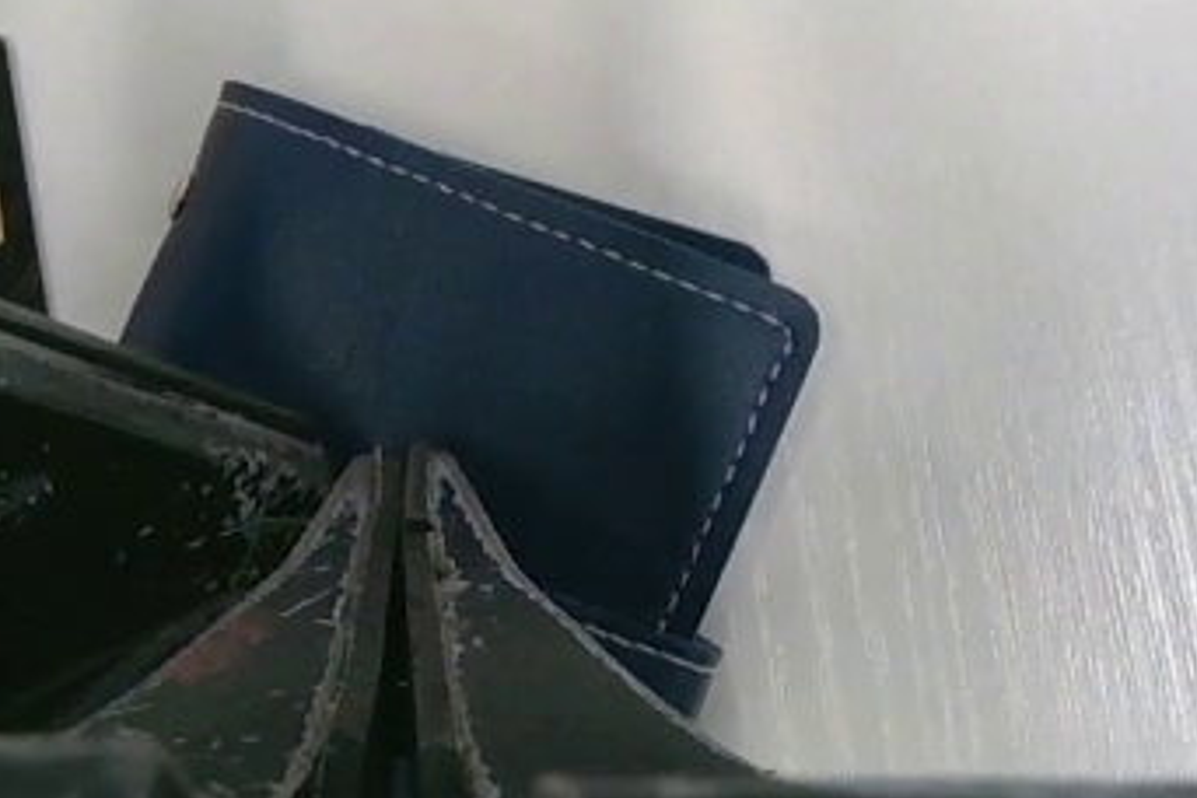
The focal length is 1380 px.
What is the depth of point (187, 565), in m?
0.14
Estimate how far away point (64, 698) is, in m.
0.13
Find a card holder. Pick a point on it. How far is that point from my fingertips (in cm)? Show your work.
Where the fingertips would meet: at (406, 492), depth ≈ 14.9 cm
Card holder: at (607, 362), depth ≈ 15.1 cm
Forward = object depth - fingertip depth = 15.1 - 14.9 = 0.2 cm
Right of the fingertips ≈ 2.2 cm
Down from the fingertips ≈ -1.4 cm
Distance = √(forward² + right² + down²) = √(0.2² + 2.2² + (-1.4)²) = 2.6 cm
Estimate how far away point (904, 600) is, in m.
0.15
